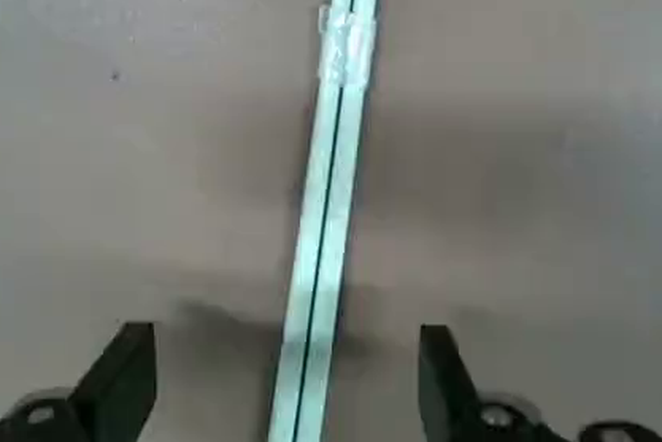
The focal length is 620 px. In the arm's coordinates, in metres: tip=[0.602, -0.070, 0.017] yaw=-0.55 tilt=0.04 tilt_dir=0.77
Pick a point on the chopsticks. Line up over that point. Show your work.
Chopsticks: at (323, 218)
Going straight down, the gripper lands at: (293, 319)
Error right in the image ≈ 0.008 m
Error up in the image ≈ 0.029 m
Image right, in the arm's axes = (cos(yaw), sin(yaw)) = (cos(-0.55), sin(-0.55)) = (0.853, -0.523)
Image up, in the arm's axes = (-sin(yaw), cos(yaw)) = (0.523, 0.853)
Move = error right * image right + error up * image up = 0.008 * (0.853, -0.523) + 0.029 * (0.523, 0.853) = (0.022, 0.021) m
New position = tip + move = (0.602, -0.070) + (0.022, 0.021) = (0.624, -0.049) m
Distance to move = sqrt(0.022^2 + 0.021^2) = 0.030 m
Lined up already (within 0.02 m)? 0.030 >= 0.02, so no
